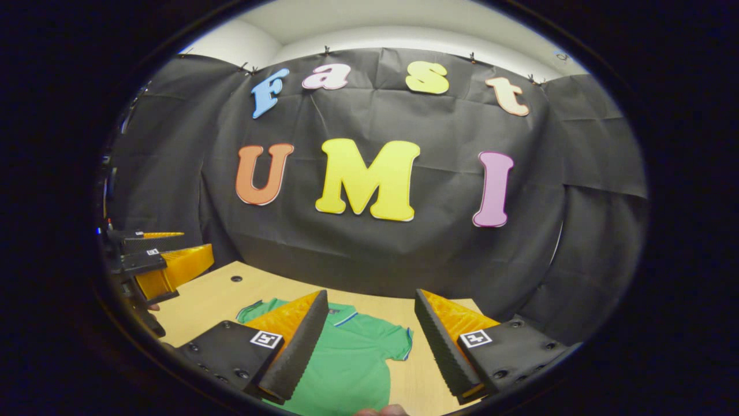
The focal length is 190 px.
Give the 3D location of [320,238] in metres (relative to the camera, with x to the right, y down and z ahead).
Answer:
(-0.183, 0.109, 0.661)

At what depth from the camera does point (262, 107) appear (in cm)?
69.0

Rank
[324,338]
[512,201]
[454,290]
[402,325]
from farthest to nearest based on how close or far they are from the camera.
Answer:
[454,290] → [512,201] → [402,325] → [324,338]

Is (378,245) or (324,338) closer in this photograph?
(324,338)

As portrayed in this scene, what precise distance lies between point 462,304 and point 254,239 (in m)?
0.917

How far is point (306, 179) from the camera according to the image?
2.182ft

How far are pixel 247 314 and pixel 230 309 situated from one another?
7.2 centimetres

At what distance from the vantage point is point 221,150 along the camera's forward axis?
67.6 cm

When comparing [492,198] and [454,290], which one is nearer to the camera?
[492,198]

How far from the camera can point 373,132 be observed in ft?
2.121

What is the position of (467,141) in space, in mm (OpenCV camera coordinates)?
(375, -310, 599)

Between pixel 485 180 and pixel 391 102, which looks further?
pixel 391 102

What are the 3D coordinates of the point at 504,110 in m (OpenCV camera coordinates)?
(0.634, -0.544, 0.568)

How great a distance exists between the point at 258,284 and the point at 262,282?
26 mm

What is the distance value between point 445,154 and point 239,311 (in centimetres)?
91.5

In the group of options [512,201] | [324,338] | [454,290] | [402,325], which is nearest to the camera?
[324,338]

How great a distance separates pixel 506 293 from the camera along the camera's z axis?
578 millimetres

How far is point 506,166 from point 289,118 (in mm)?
925

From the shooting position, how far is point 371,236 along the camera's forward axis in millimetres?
633

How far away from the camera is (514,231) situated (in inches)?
21.69

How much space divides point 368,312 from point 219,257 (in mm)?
834

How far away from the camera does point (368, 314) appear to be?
542 mm

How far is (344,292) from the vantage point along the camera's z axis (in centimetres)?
67.0
